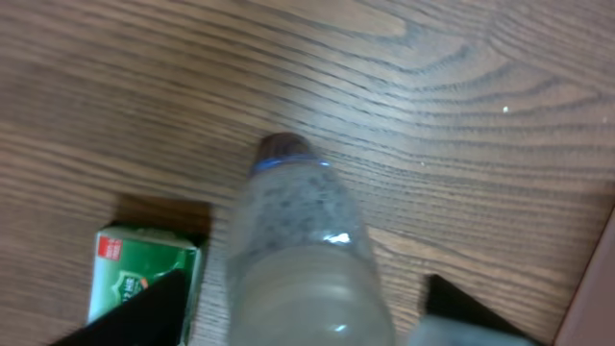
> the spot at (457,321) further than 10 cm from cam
No.
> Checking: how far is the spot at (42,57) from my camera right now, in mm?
164
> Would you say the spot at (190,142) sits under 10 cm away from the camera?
No.
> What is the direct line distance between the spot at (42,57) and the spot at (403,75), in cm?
19.7
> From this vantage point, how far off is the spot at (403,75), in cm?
18.0
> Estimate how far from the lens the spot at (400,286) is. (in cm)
20.8
